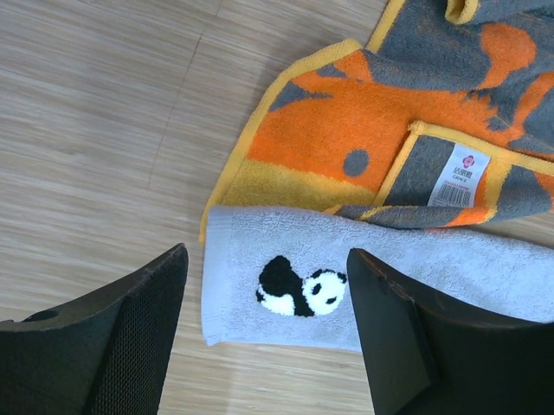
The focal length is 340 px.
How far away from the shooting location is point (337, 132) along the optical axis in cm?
22.6

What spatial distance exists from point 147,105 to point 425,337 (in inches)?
7.88

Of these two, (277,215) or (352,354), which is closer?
(277,215)

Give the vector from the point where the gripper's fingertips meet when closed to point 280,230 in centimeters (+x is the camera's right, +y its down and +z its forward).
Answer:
(0.5, -0.5, 7.0)

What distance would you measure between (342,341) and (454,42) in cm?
22.5

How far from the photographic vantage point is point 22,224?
225 millimetres

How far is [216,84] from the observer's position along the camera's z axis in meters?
0.21

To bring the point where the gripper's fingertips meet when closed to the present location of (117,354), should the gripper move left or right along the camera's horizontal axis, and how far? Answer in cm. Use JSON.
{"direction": "left", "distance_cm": 3.4}

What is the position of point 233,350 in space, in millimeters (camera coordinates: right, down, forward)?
(-37, 117, 280)

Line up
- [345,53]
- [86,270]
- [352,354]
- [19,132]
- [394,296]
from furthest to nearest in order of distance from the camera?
[352,354] → [86,270] → [19,132] → [345,53] → [394,296]

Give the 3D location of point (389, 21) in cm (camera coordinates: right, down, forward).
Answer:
(6.9, -11.6, 20.7)

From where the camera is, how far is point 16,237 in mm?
228

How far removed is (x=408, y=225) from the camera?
0.768 ft

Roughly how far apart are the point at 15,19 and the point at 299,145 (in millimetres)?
177

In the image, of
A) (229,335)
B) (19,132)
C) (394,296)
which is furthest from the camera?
(229,335)

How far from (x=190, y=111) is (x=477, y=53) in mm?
181

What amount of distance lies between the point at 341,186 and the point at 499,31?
13.5cm

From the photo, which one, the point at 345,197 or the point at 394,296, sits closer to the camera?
the point at 394,296

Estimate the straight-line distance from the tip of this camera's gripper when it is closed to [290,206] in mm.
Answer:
94

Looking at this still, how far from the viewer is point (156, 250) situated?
242 millimetres

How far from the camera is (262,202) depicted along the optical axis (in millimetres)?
236

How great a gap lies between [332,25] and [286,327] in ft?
0.70

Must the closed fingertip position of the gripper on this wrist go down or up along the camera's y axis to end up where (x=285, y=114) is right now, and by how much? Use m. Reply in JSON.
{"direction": "up", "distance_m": 0.079}

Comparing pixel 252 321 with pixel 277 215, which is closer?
pixel 277 215

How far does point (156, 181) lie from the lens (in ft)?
0.74

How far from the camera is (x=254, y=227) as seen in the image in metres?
0.22

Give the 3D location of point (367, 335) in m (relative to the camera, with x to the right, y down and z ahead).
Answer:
(0.031, 0.044, 0.118)
